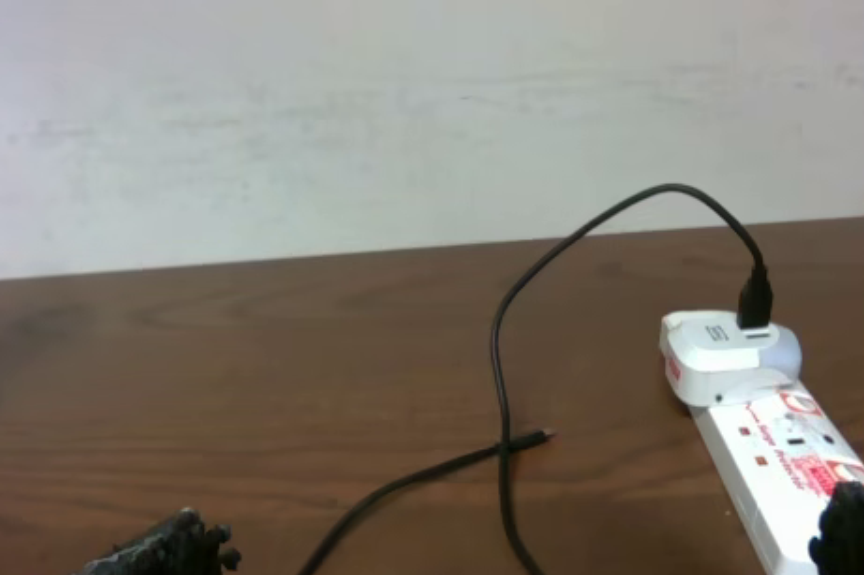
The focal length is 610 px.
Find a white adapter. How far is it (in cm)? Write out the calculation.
Position in the image: (784, 457)
Edge pixels: (718, 470), (825, 416)
Size in the image = √((825 - 718)² + (470 - 416)²) = 120 px
True size ≈ 6.3 cm
Depth = focal length × true size / size in the image = 610 × 6.3 / 120 = 32.0 cm
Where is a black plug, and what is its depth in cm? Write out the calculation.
Position in the image: (754, 311)
Edge pixels: (754, 268), (754, 328)
Size in the image = 328 - 268 = 60 px
True size ≈ 3.3 cm
Depth = focal length × true size / size in the image = 610 × 3.3 / 60 = 33.5 cm
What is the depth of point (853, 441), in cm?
33.4
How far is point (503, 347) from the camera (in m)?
0.448
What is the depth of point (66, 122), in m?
0.552
